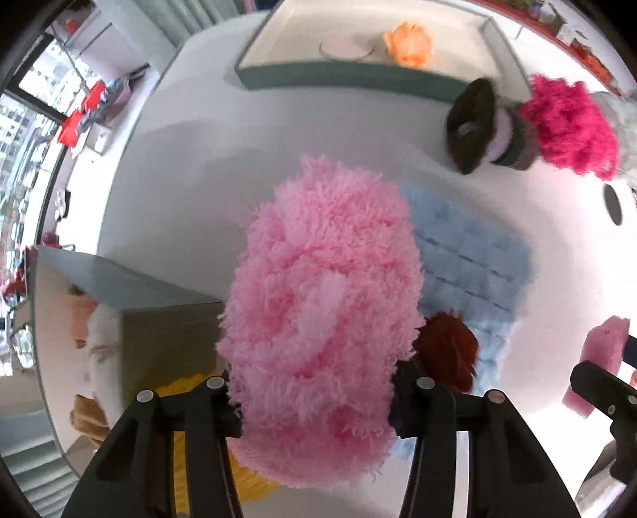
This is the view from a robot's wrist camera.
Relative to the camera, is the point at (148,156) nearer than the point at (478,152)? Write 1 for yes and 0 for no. 0
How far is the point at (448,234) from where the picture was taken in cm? Around 16 centimetres.
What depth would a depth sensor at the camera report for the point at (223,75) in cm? Maybe 21 centimetres.
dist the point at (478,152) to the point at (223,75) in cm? I'd say 29 centimetres.
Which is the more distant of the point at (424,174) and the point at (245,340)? The point at (424,174).
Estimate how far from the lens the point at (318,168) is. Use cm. Roughly 9 centimetres from the viewpoint.
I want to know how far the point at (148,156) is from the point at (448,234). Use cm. About 33 centimetres, straight-line.
